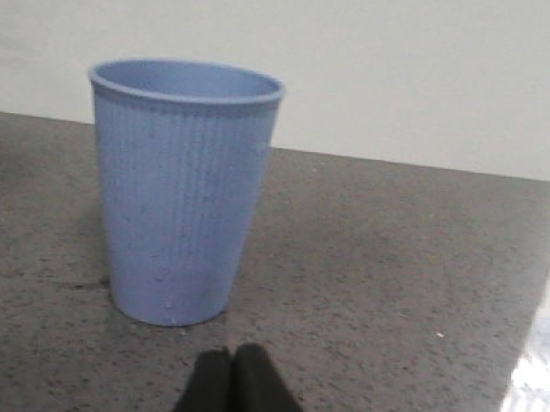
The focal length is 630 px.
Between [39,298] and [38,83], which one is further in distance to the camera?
[38,83]

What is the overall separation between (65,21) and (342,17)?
0.233 meters

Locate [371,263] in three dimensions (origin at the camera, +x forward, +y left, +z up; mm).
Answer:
(375, -56, -33)

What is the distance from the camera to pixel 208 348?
0.891ft

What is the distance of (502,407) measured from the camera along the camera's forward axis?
0.263 m

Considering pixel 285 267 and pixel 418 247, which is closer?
pixel 285 267

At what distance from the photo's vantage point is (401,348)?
11.50 inches

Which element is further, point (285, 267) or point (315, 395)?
point (285, 267)

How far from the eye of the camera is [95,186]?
43.2 centimetres

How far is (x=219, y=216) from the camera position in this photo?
0.260m

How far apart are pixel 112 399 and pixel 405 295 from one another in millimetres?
171

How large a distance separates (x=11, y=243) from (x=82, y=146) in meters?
0.178

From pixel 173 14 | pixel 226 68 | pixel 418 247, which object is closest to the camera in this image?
pixel 226 68

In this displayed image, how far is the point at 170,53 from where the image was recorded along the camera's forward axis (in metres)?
0.544

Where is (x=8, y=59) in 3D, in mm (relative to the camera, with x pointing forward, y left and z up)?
(548, 232, 128)

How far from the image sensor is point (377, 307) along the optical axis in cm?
32.6

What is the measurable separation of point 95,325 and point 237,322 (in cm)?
6.4

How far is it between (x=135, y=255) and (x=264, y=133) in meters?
0.075

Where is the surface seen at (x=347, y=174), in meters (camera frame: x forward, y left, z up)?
(0.516, -0.058, 0.025)

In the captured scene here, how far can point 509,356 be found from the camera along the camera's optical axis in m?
0.299

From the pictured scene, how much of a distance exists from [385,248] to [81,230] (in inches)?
7.22

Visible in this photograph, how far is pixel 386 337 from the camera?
0.300 metres

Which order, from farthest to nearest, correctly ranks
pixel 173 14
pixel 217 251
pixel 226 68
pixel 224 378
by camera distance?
pixel 173 14 > pixel 226 68 > pixel 217 251 > pixel 224 378
